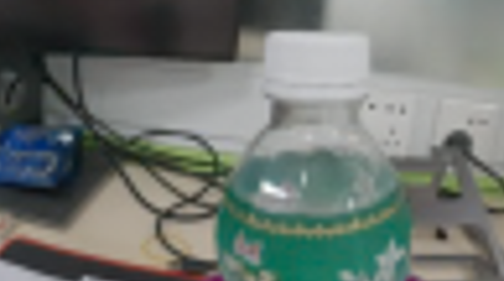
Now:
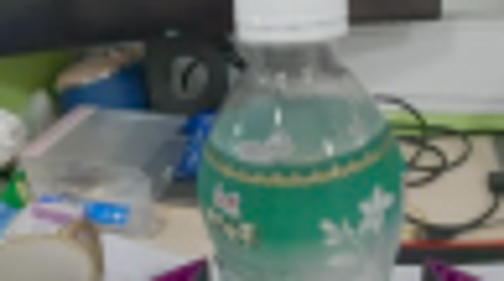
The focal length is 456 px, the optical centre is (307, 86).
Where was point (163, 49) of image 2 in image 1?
out of view
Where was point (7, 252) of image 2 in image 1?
out of view
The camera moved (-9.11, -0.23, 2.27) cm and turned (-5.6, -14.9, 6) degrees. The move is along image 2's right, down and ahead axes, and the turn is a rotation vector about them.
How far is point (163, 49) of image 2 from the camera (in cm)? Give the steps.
In image 1: out of view, so can't triangulate
Depth by eye ~ 51.1 cm
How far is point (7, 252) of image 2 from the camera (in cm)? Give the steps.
In image 1: out of view, so can't triangulate
Depth by eye ~ 20.6 cm
